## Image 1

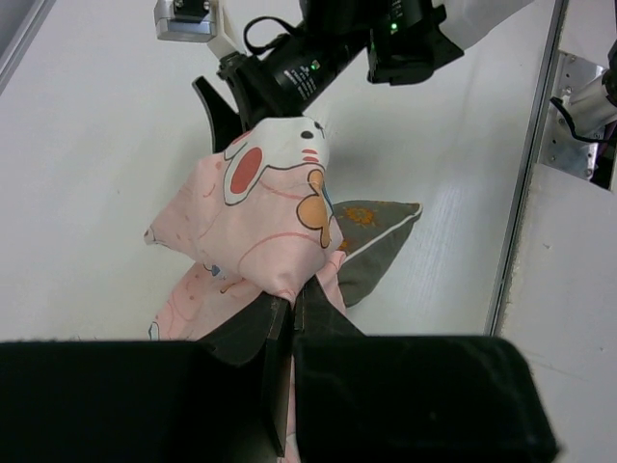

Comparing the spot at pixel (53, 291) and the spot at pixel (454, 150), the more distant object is the spot at pixel (454, 150).
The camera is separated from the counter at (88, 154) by 493 millimeters.
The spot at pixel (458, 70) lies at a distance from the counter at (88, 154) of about 538 millimeters.
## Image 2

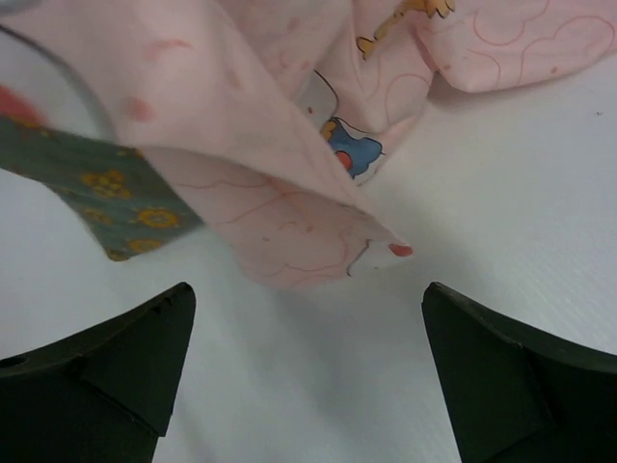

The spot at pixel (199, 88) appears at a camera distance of 69 millimeters.
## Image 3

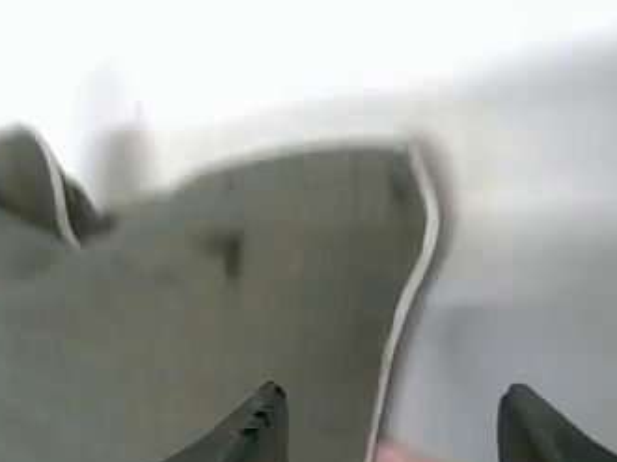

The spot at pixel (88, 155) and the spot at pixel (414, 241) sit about 174 millimeters from each other.
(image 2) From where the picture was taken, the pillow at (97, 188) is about 211 millimeters away.
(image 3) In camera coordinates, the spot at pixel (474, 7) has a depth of 190 millimeters.
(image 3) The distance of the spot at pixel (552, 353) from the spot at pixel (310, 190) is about 74 millimeters.
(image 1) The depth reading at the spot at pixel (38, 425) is 32 millimeters.
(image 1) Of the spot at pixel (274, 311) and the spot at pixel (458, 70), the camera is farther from the spot at pixel (458, 70).
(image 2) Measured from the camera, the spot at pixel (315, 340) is 248 millimeters away.
